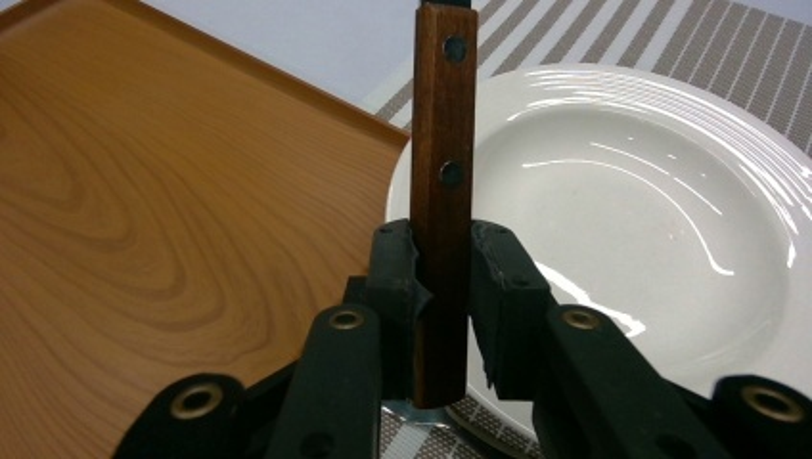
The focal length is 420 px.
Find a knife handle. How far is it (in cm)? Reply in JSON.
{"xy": [447, 23], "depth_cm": 8.3}
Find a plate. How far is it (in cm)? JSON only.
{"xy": [646, 188], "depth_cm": 22.9}
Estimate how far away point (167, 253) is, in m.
0.224
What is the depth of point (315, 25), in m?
0.329
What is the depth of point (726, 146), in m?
0.216
